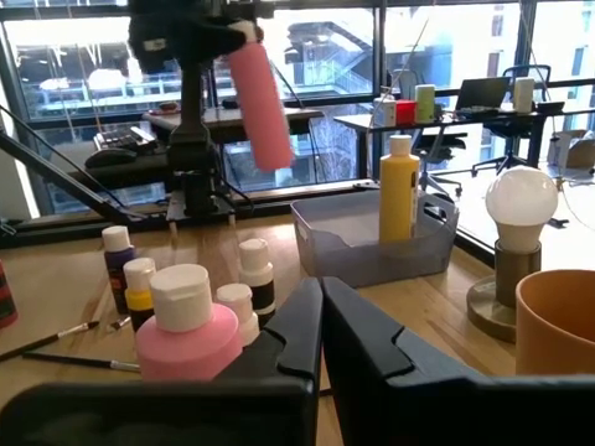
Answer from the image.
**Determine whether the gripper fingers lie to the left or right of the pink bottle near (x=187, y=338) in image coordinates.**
Right

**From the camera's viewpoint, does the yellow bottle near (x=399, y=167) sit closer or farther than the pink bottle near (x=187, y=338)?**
Farther

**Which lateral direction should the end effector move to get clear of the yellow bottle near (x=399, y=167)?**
Left

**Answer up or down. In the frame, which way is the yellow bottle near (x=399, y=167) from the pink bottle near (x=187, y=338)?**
Up

